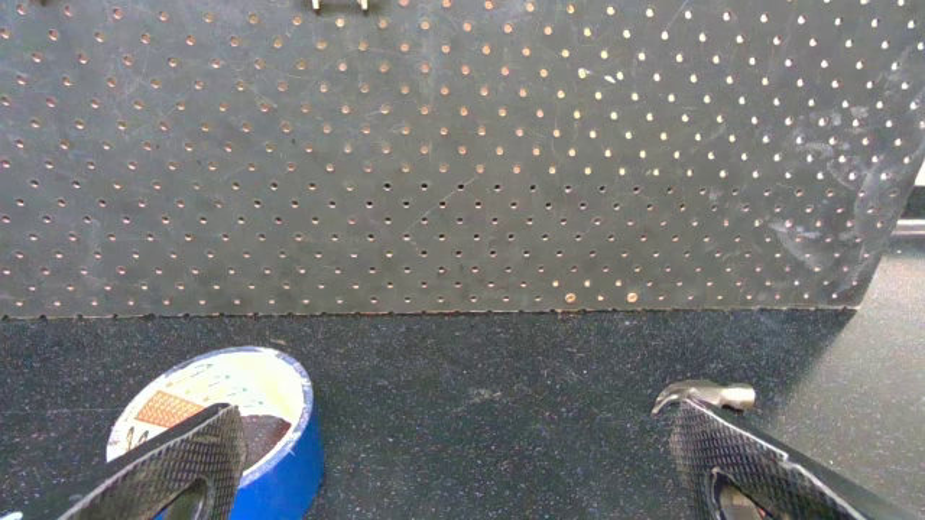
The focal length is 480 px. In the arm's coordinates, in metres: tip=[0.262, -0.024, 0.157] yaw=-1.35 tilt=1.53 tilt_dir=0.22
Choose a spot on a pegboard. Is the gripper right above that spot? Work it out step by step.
Pegboard: pixel (415, 156)
Where the gripper would land: below the picture
Gap right in the picture ≈ -0.033 m
Gap up in the picture ≈ 0.240 m
Picture right, in the arm's axes = (cos(yaw), sin(yaw)) = (cos(-1.35), sin(-1.35)) = (0.219, -0.976)
Picture up, in the arm's axes = (-sin(yaw), cos(yaw)) = (0.976, 0.219)
Move = gap right · picture right + gap up · picture up = -0.033 · (0.219, -0.976) + 0.240 · (0.976, 0.219) = (0.227, 0.085) m
New position = tip + move = (0.262, -0.024) + (0.227, 0.085) = (0.489, 0.061) m
Length of the move = √(0.227² + 0.085²) = 0.242 m
Lined up (within 0.02 m)? 0.242 ≥ 0.02, so no
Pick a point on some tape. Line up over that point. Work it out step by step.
Tape: pixel (252, 377)
Where the gripper would land: below the picture
Gap right in the picture ≈ -0.114 m
Gap up in the picture ≈ 0.122 m
Picture right, in the arm's axes = (cos(yaw), sin(yaw)) = (cos(-1.35), sin(-1.35)) = (0.219, -0.976)
Picture up, in the arm's axes = (-sin(yaw), cos(yaw)) = (0.976, 0.219)
Move = gap right · picture right + gap up · picture up = -0.114 · (0.219, -0.976) + 0.122 · (0.976, 0.219) = (0.094, 0.138) m
New position = tip + move = (0.262, -0.024) + (0.094, 0.138) = (0.356, 0.114) m
Length of the move = √(0.094² + 0.138²) = 0.167 m
Lined up before moving (within 0.02 m)? 0.167 ≥ 0.02, so no
